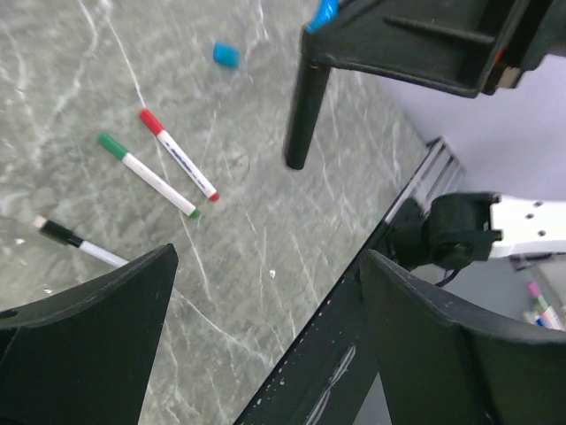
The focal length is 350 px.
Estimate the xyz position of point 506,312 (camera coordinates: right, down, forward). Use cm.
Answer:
(42.2, 18.3, 64.5)

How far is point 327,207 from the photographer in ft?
1.575

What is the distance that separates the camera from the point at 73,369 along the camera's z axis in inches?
3.07

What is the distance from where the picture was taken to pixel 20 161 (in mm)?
302

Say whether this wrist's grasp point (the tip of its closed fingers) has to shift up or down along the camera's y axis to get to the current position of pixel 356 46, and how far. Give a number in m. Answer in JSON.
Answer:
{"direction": "up", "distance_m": 0.096}

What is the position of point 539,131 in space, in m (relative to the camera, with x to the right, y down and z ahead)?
(0.437, -0.141, 0.579)

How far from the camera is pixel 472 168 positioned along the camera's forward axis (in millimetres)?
689

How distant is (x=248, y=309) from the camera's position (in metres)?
0.378

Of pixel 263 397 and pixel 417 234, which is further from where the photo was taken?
pixel 417 234

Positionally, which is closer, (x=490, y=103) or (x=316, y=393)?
(x=316, y=393)

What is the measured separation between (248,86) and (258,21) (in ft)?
0.406

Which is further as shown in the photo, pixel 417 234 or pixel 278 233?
pixel 417 234

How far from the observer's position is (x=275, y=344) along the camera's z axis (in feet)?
1.257

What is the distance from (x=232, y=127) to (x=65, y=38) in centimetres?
19.4

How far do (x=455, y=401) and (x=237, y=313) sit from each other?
12.52 inches

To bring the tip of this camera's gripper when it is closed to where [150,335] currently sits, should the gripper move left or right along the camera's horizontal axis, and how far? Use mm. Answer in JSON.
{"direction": "left", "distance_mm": 41}

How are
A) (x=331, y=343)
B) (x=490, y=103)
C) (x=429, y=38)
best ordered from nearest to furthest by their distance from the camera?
(x=429, y=38), (x=331, y=343), (x=490, y=103)

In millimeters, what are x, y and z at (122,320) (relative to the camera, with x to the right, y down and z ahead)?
(-47, 31, 102)

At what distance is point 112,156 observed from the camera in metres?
0.346

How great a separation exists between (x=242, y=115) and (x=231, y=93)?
0.107ft

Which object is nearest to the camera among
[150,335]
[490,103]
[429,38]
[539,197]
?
[150,335]

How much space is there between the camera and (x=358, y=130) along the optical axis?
0.562 meters

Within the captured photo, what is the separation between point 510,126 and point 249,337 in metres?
0.571

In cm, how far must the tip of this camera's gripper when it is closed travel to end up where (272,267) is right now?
26.3

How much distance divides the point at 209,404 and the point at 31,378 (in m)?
0.306

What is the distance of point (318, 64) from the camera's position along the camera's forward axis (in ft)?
0.543

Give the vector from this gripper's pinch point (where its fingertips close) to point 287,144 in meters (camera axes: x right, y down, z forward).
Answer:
(0.009, -0.057, 0.048)
